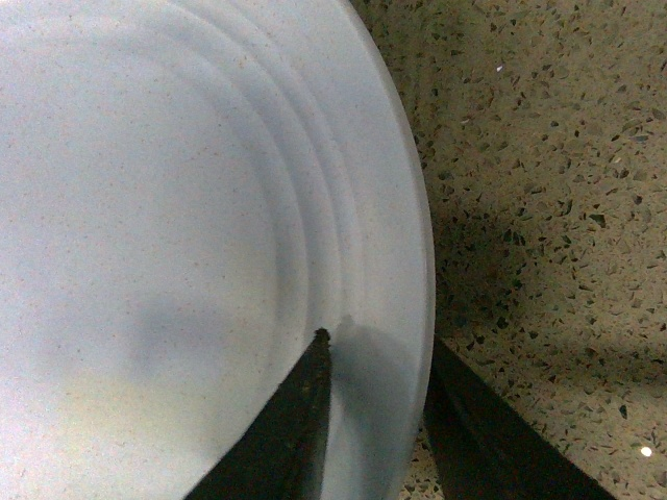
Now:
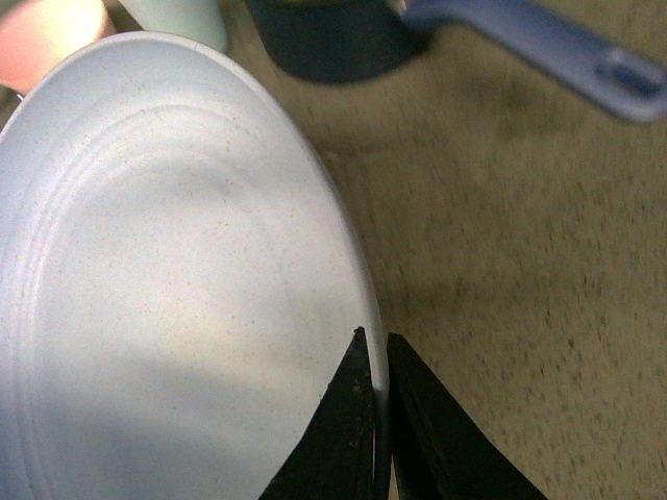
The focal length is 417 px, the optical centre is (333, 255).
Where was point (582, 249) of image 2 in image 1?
out of view
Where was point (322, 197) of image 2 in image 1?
moved
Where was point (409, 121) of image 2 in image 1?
out of view
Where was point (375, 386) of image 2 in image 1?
on the gripper
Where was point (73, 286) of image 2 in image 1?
out of view
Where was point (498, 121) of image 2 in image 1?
out of view
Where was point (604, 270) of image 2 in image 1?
out of view
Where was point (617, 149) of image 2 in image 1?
out of view
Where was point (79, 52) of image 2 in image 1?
out of view
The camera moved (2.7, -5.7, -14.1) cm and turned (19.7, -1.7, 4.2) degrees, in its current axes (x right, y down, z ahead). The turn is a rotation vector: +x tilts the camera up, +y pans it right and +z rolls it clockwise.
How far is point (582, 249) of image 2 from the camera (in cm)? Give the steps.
In image 1: out of view, so can't triangulate
Depth ≈ 25.1 cm
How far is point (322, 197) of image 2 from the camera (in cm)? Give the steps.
In image 1: it moved, so can't triangulate
Depth ≈ 8.7 cm
